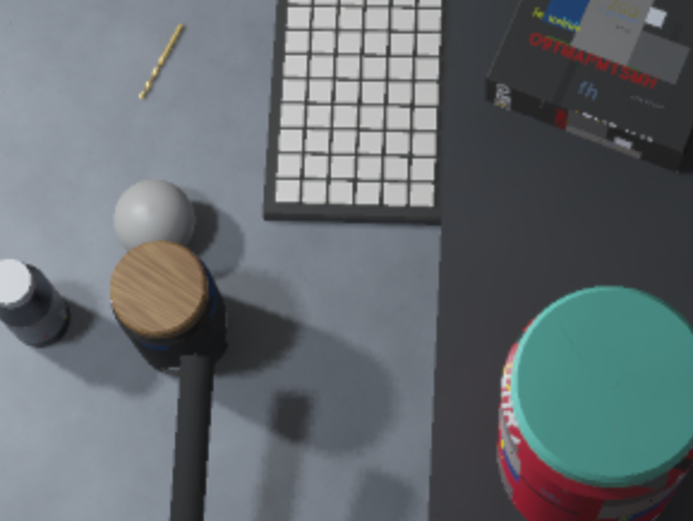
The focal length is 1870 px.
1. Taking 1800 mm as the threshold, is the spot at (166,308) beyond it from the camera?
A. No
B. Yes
A. No
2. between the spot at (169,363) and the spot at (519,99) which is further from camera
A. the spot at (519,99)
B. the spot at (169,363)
B. the spot at (169,363)
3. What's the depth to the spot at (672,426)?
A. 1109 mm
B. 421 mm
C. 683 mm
C. 683 mm
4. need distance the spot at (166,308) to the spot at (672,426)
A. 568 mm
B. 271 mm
A. 568 mm
